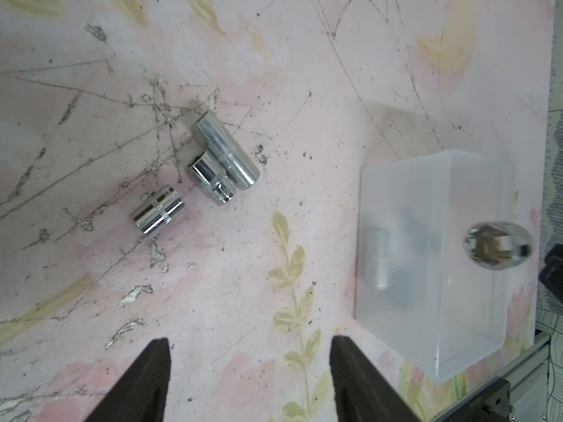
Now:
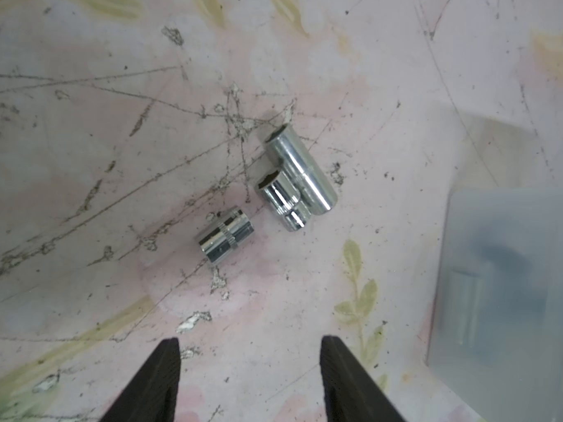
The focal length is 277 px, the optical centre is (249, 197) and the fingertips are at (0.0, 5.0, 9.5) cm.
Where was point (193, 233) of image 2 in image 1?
[129, 212]
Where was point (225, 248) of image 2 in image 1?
[159, 223]
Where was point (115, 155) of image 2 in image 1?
[45, 143]
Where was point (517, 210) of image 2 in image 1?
[405, 176]
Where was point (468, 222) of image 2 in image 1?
[377, 192]
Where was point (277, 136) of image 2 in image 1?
[200, 121]
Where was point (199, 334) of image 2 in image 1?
[141, 306]
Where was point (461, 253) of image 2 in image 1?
[374, 218]
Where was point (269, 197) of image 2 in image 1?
[199, 176]
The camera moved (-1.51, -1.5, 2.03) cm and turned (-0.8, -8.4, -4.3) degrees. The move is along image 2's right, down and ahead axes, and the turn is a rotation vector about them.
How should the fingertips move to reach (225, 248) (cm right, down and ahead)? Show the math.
Match in image 1: (159, 223)
Lens distortion: small
Corrected for the turn = (159, 223) rotated by (0.8, 8.4, 4.3) degrees = (201, 213)
Parallax in y = 213 - 248 = -35 px
Pixels from centre = 213 - 197 = 16 px
Depth = (focal length * move down - pixels from centre * move ahead) / parallax = (277 * (-1.5) - 16 * 2.03) / (-35) = (-415.5 - 32.48) / (-35) = -447.98 / (-35) = 12.8 cm
Right of the camera: about -1.1 cm
Down from the camera: about 2.2 cm
Offset = (right, down, depth) - fingertips = (-1.1, 2.2, 12.8) - (0.0, 5.0, 9.5) = (-1.1, -2.8, 3.3) cm
If I closed now, would that point be between the fingertips? no
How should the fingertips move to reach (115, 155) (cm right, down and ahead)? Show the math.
Match in image 1: (45, 143)
Lens distortion: small
Corrected for the turn = (45, 143) rotated by (0.8, 8.4, 4.3) degrees = (106, 131)
Parallax in y = 131 - 155 = -24 px
Pixels from centre = 131 - 197 = -66 px
Depth = (focal length * move down - pixels from centre * move ahead) / parallax = (277 * (-1.5) - (-66) * 2.03) / (-24) = (-415.5 - (-133.98)) / (-24) = -281.52 / (-24) = 11.7 cm
Right of the camera = (x - centre x) * depth / focal length = (115 - 249) * 11.7 / 277 = -5.7 cm
Down from the camera = (y - centre y) * depth / focal length = (155 - 197) * 11.7 / 277 = -1.8 cm
Offset = (right, down, depth) - fingertips = (-5.7, -1.8, 11.7) - (0.0, 5.0, 9.5) = (-5.7, -6.8, 2.2) cm
If I closed now, would that point be between the fingertips? no
